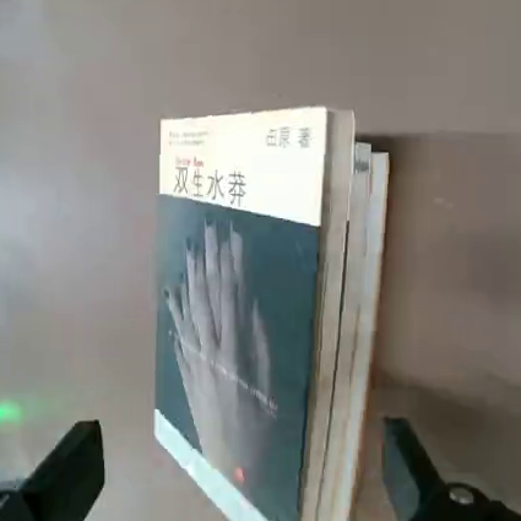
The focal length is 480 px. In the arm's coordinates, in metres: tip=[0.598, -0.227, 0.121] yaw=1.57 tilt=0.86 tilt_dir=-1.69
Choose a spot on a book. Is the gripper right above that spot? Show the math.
Book: pixel (272, 206)
Where the gripper would land: (439, 359)
Error right in the picture ~ -0.050 m
Error up in the picture ~ 0.075 m
Picture right, in the arm's axes = (cos(yaw), sin(yaw)) = (cos(1.57), sin(1.57)) = (0.001, 1.000)
Picture up, in the arm's axes = (-sin(yaw), cos(yaw)) = (-1.000, 0.001)
Move = error right * picture right + error up * picture up = -0.050 * (0.001, 1.000) + 0.075 * (-1.000, 0.001) = (-0.075, -0.050) m
Goal = tip + move = (0.598, -0.227) + (-0.075, -0.050) = (0.523, -0.277) m
Distance to move = sqrt((-0.075)**2 + (-0.050)**2) = 0.090 m
Lined up (within 0.02 m)? 0.090 >= 0.02, so no
